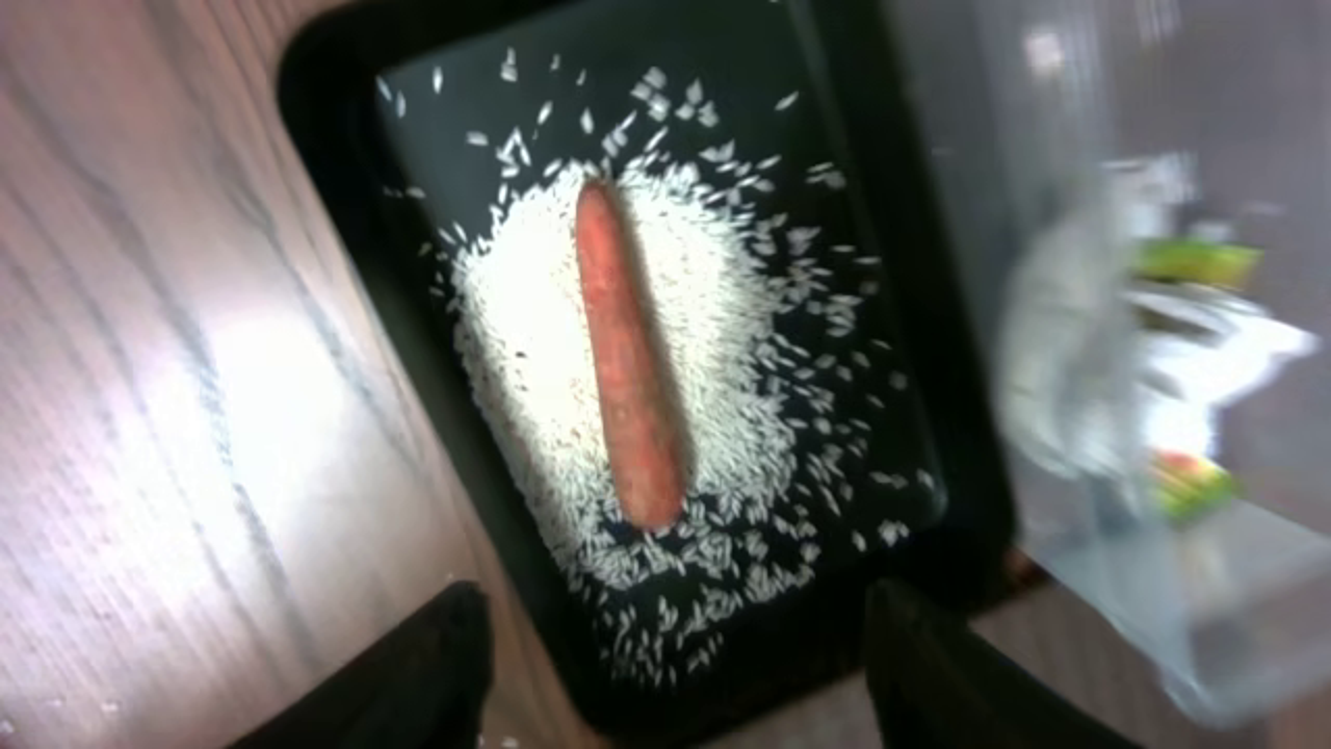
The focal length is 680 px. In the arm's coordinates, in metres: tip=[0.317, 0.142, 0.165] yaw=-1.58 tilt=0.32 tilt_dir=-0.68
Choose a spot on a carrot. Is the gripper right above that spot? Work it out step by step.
Carrot: at (635, 419)
Where the gripper would land: (580, 372)
Gap right in the picture ≈ 0.017 m
Gap up in the picture ≈ -0.013 m
Picture right, in the arm's axes = (cos(yaw), sin(yaw)) = (cos(-1.58), sin(-1.58)) = (-0.009, -1.000)
Picture up, in the arm's axes = (-sin(yaw), cos(yaw)) = (1.000, -0.009)
Move = gap right · picture right + gap up · picture up = 0.017 · (-0.009, -1.000) + (-0.013) · (1.000, -0.009) = (-0.013, -0.017) m
Goal = tip + move = (0.317, 0.142) + (-0.013, -0.017) = (0.304, 0.125) m
Length of the move = √((-0.013)² + (-0.017)²) = 0.021 m
Lined up (within 0.02 m)? 0.021 ≥ 0.02, so no
